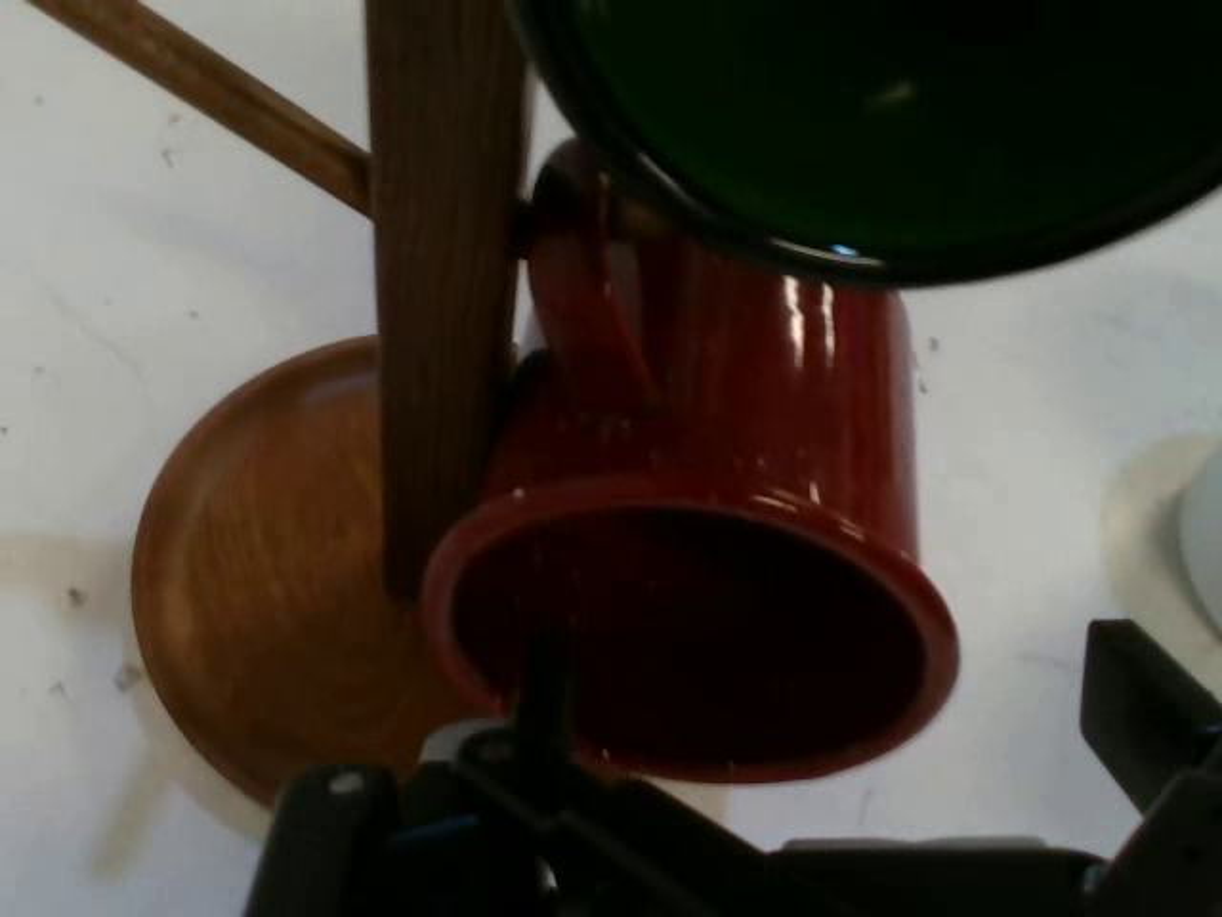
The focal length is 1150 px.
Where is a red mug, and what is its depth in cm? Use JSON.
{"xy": [697, 612], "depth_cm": 27.2}
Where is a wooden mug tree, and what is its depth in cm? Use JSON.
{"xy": [298, 511], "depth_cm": 30.3}
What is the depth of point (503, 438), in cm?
22.1
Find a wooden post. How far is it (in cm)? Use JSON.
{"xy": [447, 67], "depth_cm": 16.1}
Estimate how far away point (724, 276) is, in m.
0.22
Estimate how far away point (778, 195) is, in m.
0.13
